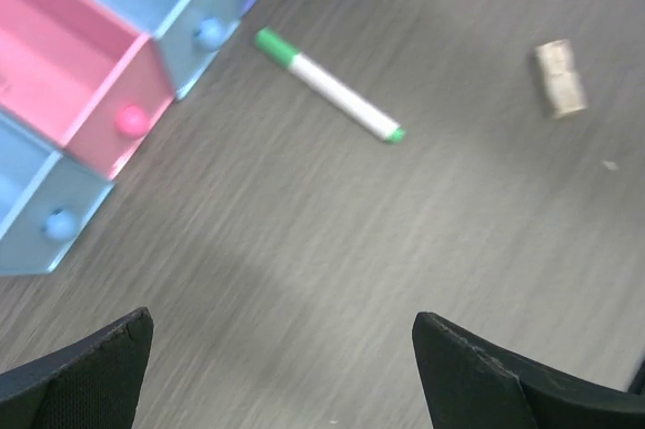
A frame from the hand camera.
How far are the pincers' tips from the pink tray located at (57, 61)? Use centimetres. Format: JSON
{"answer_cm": 26.5}

